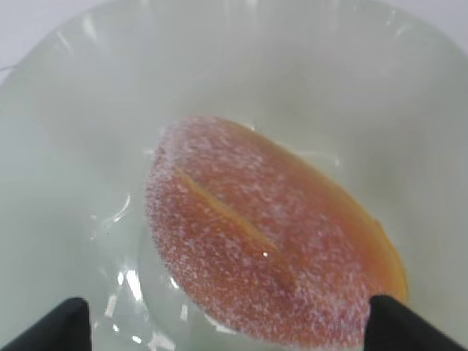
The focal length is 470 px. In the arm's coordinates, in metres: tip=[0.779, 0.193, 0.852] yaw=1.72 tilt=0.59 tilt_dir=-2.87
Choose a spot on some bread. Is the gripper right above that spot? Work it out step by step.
Bread: pixel (262, 240)
Where the gripper would land: (235, 324)
Offset right in the image ≈ 0.010 m
Offset up in the image ≈ 0.026 m
Image right, in the arm's axes = (cos(yaw), sin(yaw)) = (cos(1.72), sin(1.72)) = (-0.149, 0.989)
Image up, in the arm's axes = (-sin(yaw), cos(yaw)) = (-0.989, -0.149)
Move = offset right × image right + offset up × image up = 0.010 × (-0.149, 0.989) + 0.026 × (-0.989, -0.149) = (-0.027, 0.006) m
New position = tip + move = (0.779, 0.193) + (-0.027, 0.006) = (0.752, 0.199) m
Length of the move = √((-0.027)² + 0.006²) = 0.028 m
Lined up (within 0.02 m)? 0.028 ≥ 0.02, so no
